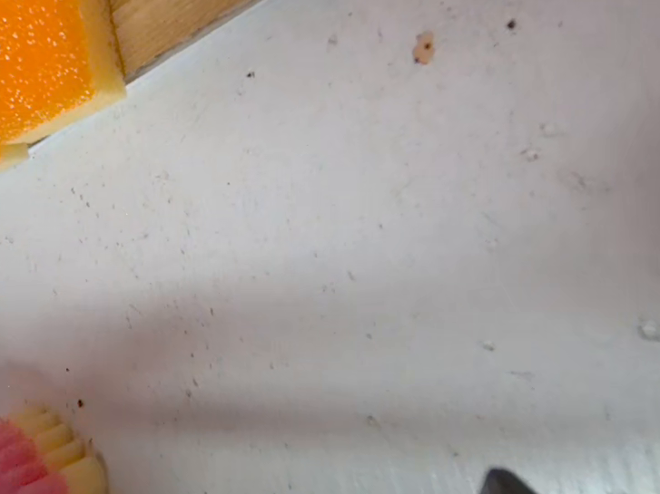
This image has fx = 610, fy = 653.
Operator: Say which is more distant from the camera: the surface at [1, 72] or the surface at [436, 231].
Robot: surface at [1, 72]
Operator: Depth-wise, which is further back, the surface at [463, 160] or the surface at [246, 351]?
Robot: surface at [246, 351]
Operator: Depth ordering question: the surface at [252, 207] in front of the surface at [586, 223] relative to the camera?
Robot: No.
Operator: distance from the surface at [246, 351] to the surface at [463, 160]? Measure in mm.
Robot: 96
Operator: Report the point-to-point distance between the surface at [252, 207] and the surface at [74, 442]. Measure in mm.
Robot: 153
